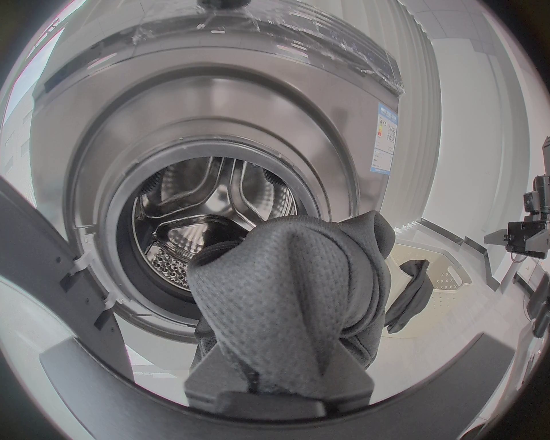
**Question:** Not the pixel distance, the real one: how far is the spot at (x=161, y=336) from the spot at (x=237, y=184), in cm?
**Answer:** about 42.4 cm

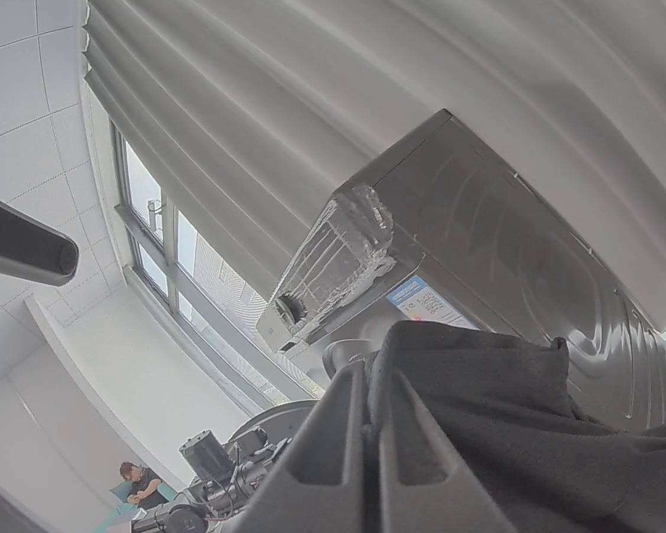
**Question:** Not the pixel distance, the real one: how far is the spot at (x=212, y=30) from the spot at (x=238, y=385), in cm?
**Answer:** about 392.9 cm

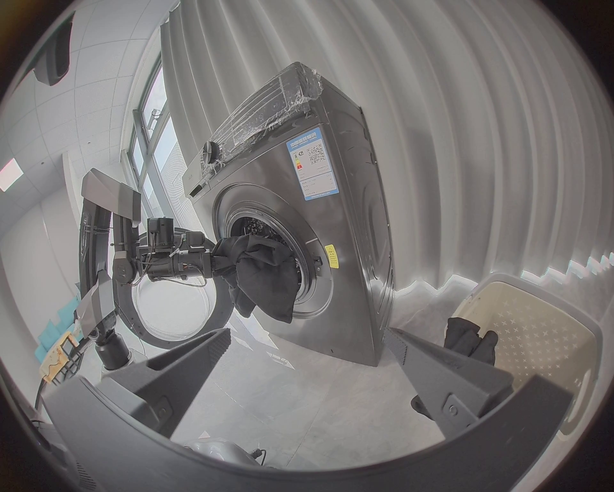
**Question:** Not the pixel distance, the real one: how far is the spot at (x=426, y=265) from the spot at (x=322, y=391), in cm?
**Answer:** about 69.4 cm

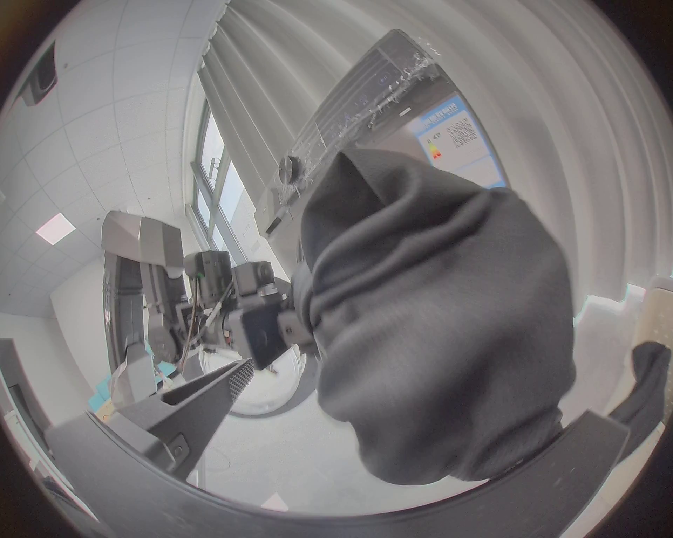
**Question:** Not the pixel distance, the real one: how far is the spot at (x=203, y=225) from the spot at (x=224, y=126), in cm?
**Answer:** about 302.0 cm

